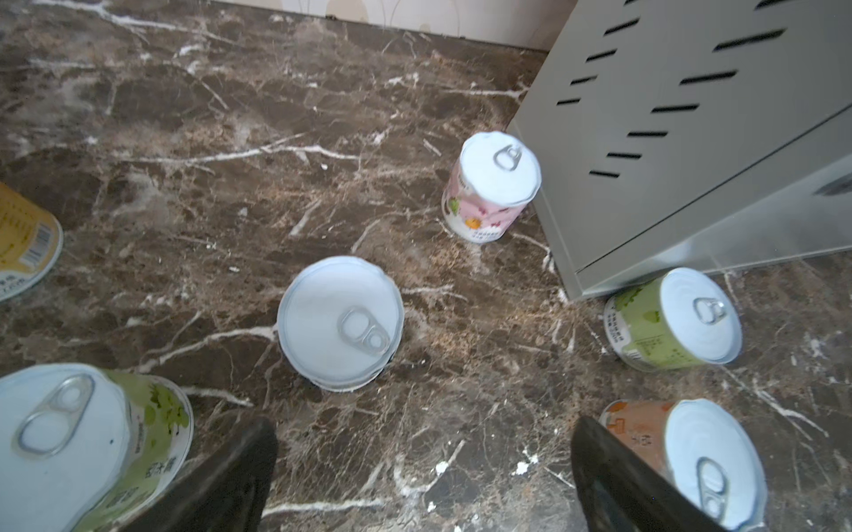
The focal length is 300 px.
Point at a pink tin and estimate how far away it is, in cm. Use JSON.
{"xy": [493, 188], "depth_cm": 24.8}
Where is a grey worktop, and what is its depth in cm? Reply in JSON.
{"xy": [479, 355], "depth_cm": 25.4}
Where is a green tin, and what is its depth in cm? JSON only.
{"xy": [673, 318], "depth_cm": 23.6}
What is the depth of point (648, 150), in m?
0.209
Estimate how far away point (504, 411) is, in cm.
24.1
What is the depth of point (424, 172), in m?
0.317
